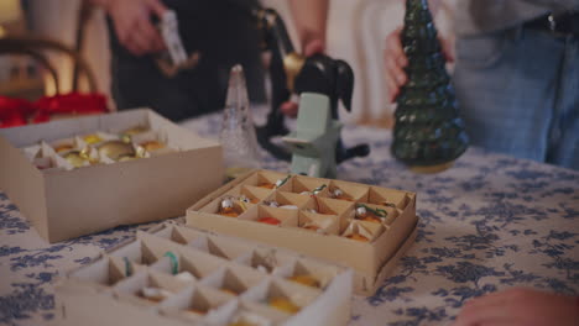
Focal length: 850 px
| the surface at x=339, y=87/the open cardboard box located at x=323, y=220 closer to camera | the open cardboard box located at x=323, y=220 |
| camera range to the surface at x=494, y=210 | 125 centimetres |
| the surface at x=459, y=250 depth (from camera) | 113 centimetres |
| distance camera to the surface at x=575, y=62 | 150 centimetres |
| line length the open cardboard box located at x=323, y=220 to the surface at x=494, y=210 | 30 centimetres |
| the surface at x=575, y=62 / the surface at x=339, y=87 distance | 47 centimetres |
